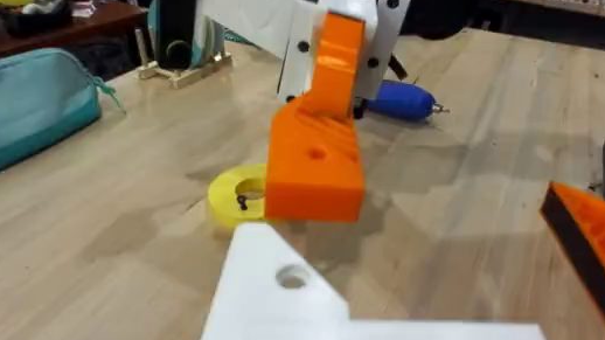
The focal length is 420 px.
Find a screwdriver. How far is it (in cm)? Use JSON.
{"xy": [400, 102], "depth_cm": 56.5}
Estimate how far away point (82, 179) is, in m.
0.456
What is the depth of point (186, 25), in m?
0.330
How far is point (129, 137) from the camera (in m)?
0.529
